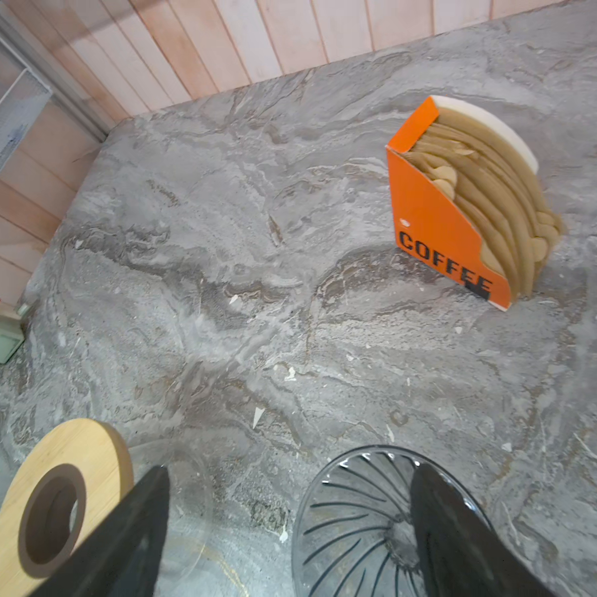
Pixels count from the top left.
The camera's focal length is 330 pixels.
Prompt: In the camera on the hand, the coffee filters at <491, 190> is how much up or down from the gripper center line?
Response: 0.04 m up.

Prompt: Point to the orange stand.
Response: <434, 222>

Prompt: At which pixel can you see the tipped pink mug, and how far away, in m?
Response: I can't see the tipped pink mug here.

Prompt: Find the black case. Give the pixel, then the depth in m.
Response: This photo doesn't show any black case.

